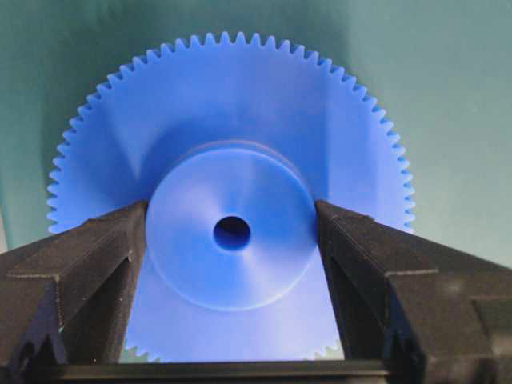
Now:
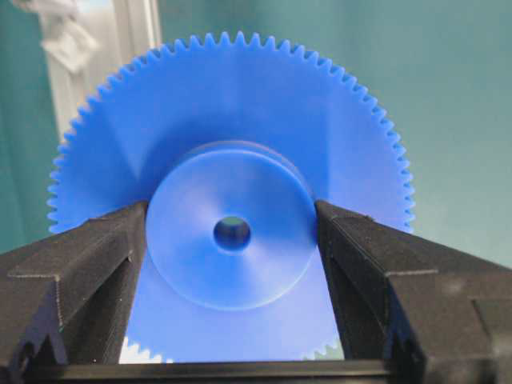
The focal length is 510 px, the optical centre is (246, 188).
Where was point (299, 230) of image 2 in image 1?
moved
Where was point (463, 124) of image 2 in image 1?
[495, 23]
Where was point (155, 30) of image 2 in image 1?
out of view
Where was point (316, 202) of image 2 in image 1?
moved
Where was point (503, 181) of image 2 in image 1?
out of view
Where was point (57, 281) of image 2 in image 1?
on the gripper
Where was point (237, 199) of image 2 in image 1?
moved
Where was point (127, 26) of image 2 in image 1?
out of view
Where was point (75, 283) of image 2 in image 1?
on the gripper
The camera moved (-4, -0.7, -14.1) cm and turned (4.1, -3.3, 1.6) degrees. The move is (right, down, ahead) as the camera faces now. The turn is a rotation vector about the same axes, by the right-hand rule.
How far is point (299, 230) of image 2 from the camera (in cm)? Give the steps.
In image 1: it moved, so can't triangulate
Depth ≈ 15.8 cm
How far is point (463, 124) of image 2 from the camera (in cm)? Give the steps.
In image 1: (495, 23)
Lens distortion: small
Without the rotation = (495, 23) rotated by (-4.1, 3.3, -1.6) degrees = (522, 51)
Parallax in y = 51 − 124 = -73 px
Pixels from centre = 51 − 188 = -137 px
Depth = (focal length × move down − pixels from centre × move ahead) ÷ parallax = (510 × (-0.7) − (-137) × (-14.1)) ÷ (-73) = (-357 − 1931.7) ÷ (-73) = -2288.7 ÷ (-73) = 31.4 cm
